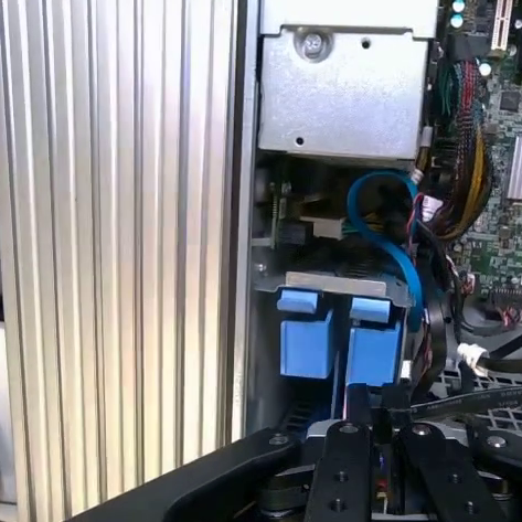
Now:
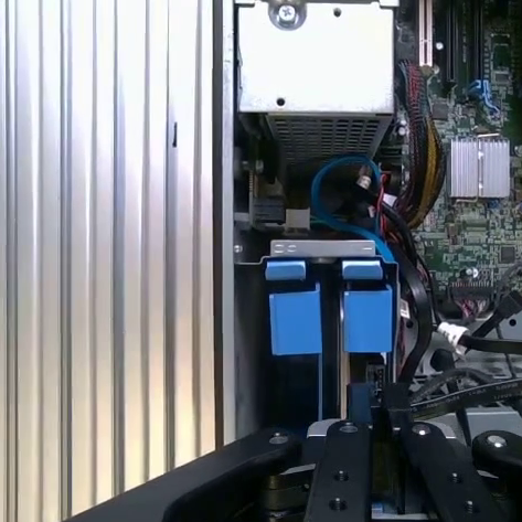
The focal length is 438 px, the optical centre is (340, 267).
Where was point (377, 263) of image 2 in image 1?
[387, 304]
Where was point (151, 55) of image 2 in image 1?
[215, 24]
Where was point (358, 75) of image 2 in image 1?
[381, 115]
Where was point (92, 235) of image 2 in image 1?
[158, 202]
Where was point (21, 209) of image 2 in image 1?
[101, 173]
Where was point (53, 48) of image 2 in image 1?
[127, 16]
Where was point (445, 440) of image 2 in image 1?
on the gripper
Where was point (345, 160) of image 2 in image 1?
[382, 175]
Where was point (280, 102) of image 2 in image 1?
[300, 141]
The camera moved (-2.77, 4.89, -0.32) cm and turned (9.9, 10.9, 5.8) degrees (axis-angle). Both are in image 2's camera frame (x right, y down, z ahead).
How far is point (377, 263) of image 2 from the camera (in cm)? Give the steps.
Same point in image 1: (387, 304)
Lens distortion: small
With the camera's turn undone = (387, 304) rotated by (-9.9, -10.9, -5.8) degrees = (311, 381)
Disparity in y = 381 − 263 = 118 px
Pixels from centre = 381 − 267 = 114 px
Depth = (focal length × move down − pixels from centre × move ahead) / disparity = (438 × 4.89 − 114 × (-0.32)) / 118 = (2141.82 − (-36.48)) / 118 = 2178.3 / 118 = 18.5 cm
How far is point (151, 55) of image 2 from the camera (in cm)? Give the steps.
Same point in image 1: (215, 24)
Lens distortion: small
With the camera's turn undone = (215, 24) rotated by (-9.9, -10.9, -5.8) degrees = (111, 118)
Disparity in y = 118 − 55 = 63 px
Pixels from centre = 118 − 267 = -149 px
Depth = (focal length × move down − pixels from centre × move ahead) / disparity = (438 × 4.89 − (-149) × (-0.32)) / 63 = (2141.82 − 47.68) / 63 = 2094.14 / 63 = 33.2 cm
